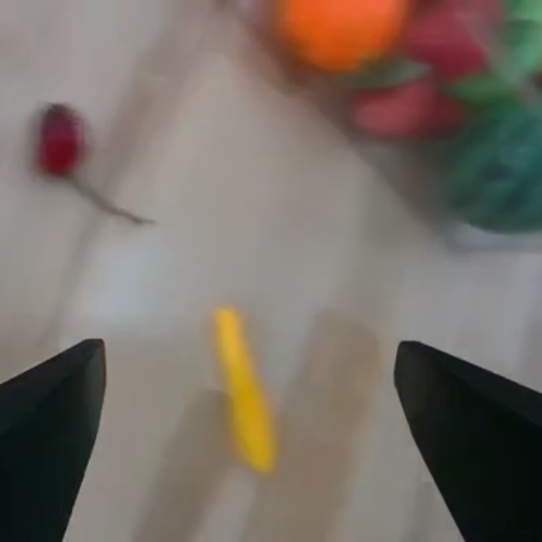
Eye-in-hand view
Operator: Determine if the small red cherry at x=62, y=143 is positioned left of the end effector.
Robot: yep
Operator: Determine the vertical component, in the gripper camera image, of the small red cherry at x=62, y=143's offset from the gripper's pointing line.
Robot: Jog 4.2 cm up.
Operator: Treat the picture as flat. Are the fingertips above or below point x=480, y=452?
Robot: In the picture, the fingertips are above point x=480, y=452.
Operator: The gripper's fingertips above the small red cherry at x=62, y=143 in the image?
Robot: Nope.
